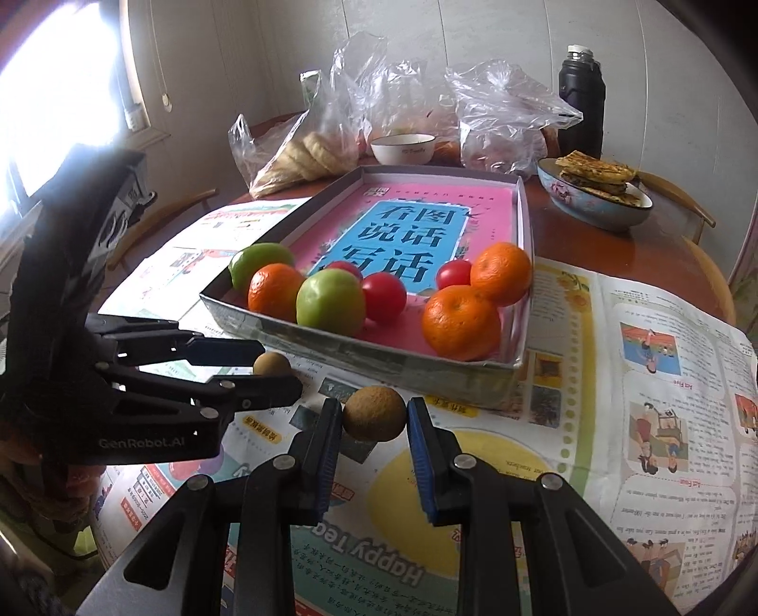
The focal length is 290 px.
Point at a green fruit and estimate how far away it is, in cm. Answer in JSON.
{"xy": [330, 298], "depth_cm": 14.8}
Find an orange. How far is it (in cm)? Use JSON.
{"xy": [459, 319], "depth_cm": 13.8}
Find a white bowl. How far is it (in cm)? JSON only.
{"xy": [398, 148], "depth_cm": 39.7}
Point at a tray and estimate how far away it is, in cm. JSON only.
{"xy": [403, 221], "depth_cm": 28.9}
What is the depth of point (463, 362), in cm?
12.3
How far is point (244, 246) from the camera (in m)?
0.33
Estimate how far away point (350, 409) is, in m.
0.12
